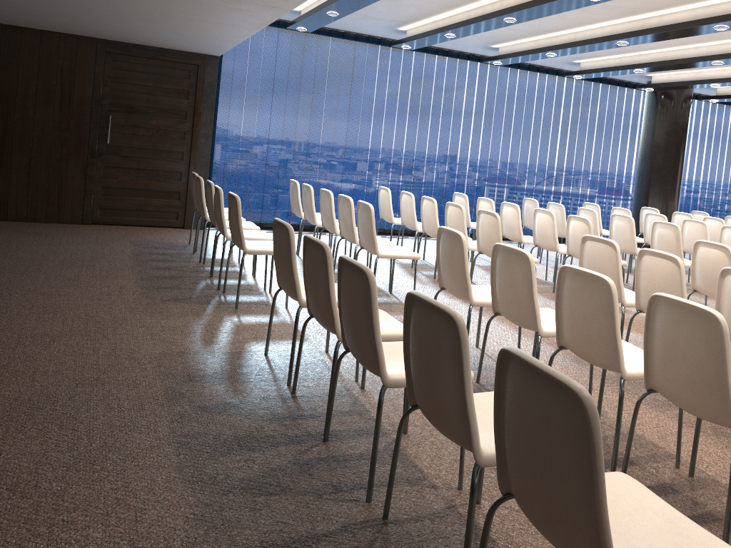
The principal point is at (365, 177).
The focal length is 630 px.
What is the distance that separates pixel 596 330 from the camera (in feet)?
9.50

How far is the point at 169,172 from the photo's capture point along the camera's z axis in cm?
868

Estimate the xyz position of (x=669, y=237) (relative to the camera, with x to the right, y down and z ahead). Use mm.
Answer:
(3352, 668, 6903)

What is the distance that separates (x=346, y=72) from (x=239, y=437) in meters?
7.45

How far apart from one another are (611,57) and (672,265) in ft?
21.1

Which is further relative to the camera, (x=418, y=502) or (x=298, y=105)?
(x=298, y=105)

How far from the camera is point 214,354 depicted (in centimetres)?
387

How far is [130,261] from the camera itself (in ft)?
20.7

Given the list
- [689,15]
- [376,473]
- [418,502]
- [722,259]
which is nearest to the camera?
[418,502]

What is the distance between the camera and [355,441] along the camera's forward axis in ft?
9.54

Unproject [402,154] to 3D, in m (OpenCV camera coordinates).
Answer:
(0.60, -0.38, 10.23)

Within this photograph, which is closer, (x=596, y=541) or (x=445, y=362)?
(x=596, y=541)

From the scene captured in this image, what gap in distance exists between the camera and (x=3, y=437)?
2.62 meters

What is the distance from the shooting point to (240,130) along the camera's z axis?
9216 mm

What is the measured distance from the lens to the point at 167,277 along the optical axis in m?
5.76

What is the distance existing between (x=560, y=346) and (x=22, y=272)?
453 cm

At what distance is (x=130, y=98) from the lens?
331 inches

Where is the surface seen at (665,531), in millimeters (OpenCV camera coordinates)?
(768, 908, 1601)

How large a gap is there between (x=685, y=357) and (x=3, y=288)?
4735mm

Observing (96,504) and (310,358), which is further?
(310,358)

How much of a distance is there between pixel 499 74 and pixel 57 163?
276 inches

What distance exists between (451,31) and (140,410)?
5.94 metres

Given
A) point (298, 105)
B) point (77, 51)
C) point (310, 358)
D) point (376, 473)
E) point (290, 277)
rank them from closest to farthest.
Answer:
1. point (376, 473)
2. point (290, 277)
3. point (310, 358)
4. point (77, 51)
5. point (298, 105)
